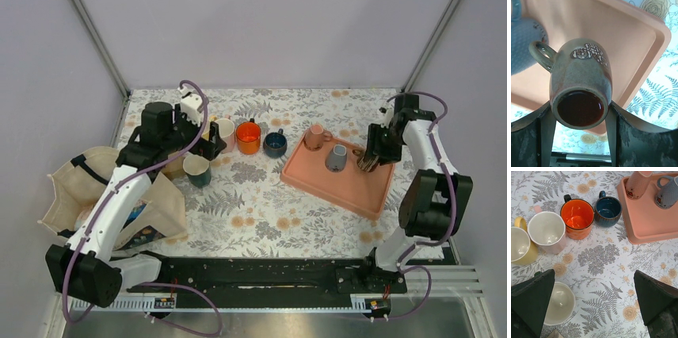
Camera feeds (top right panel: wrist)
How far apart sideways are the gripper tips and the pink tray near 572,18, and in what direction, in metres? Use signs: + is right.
-0.010
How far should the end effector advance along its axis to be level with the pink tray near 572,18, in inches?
4.6
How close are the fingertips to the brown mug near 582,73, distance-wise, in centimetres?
5.3
